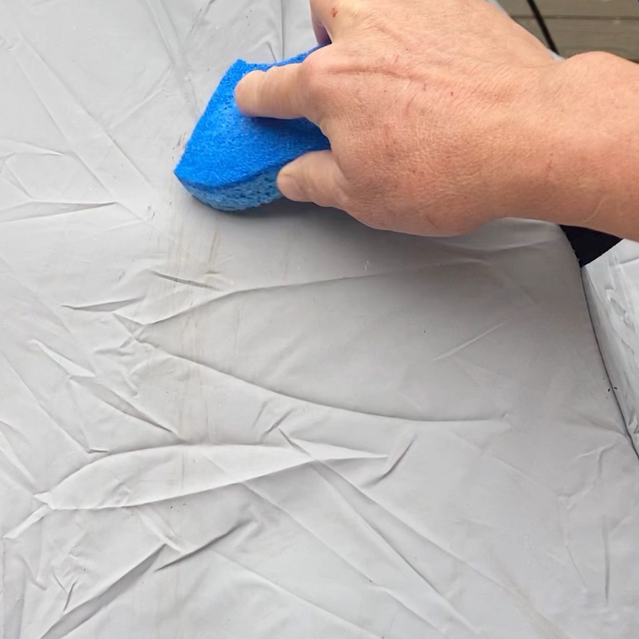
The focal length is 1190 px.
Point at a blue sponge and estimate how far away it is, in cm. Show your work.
Location: (241, 147)
Opposite edges: (198, 198), (312, 50)
Size in pixels = sqrt((312 - 198)^2 + (198 - 50)^2) = 187 px
True size: about 7.3 cm
Depth = focal length * true size / size in pixels = 1190 * 7.3 / 187 = 46.5 cm
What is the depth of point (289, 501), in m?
0.458
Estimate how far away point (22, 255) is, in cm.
46.5
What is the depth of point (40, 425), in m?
0.456
